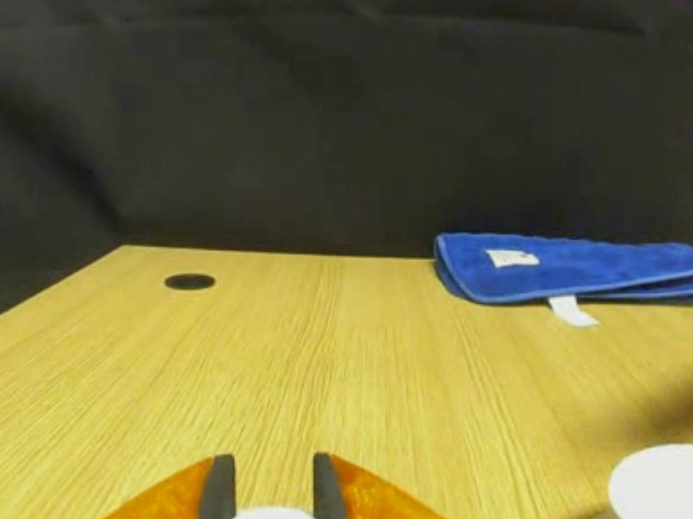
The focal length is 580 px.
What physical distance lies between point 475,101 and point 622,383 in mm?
407

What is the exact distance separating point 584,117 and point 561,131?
0.037 metres

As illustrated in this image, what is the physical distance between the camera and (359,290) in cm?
63.2

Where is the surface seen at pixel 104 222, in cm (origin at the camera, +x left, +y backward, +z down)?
(32.2, -71.6, -5.4)

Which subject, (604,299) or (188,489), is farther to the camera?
(604,299)

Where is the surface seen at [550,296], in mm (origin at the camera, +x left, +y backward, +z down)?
(-222, -595, 47)

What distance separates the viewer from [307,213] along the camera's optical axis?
726 mm

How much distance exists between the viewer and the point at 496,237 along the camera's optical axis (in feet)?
2.321

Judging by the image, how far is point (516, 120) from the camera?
2.136 feet

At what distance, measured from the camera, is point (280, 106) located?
660 mm

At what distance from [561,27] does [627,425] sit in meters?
0.506

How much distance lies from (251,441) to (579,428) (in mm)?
210

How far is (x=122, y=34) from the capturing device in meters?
0.608

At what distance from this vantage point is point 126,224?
0.720 meters

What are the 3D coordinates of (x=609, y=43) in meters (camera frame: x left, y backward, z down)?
(-0.328, -0.597, -0.285)

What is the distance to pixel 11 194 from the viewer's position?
65.0 centimetres

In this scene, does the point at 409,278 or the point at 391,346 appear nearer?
the point at 391,346

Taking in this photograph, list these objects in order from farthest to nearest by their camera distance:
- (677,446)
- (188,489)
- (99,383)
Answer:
(99,383) → (677,446) → (188,489)

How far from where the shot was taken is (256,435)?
1.082ft

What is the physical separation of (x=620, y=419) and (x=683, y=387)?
3.46 inches

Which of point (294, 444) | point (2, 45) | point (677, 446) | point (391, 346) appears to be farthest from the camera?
point (2, 45)

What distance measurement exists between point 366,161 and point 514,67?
0.225 metres

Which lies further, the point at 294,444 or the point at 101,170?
the point at 101,170
